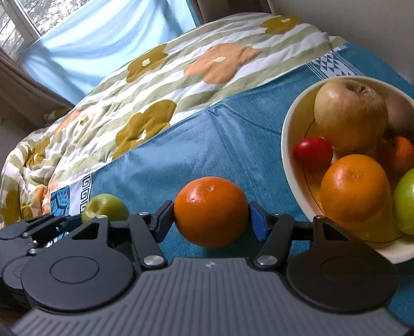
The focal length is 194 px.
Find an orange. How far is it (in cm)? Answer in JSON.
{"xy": [211, 211], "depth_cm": 11.5}
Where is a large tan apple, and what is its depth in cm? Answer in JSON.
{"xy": [349, 116], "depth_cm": 11.6}
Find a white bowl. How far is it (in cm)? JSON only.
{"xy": [289, 144], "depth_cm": 15.5}
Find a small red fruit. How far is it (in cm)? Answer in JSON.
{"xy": [313, 152], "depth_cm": 14.4}
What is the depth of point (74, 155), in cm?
72.8
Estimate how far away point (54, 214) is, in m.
0.268
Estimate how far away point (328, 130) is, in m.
0.139
